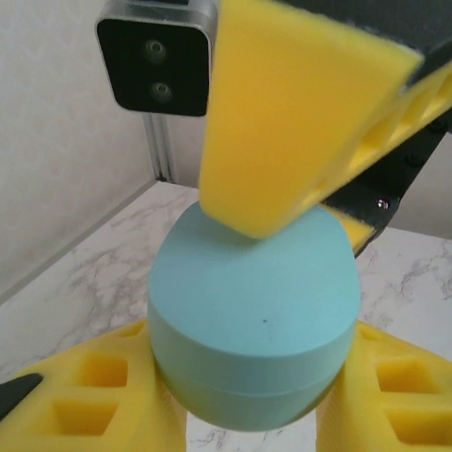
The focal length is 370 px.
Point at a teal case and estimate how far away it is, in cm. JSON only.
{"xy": [254, 330], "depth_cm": 5.6}
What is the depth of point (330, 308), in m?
0.062
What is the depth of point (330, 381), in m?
0.066
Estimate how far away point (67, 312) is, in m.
0.499
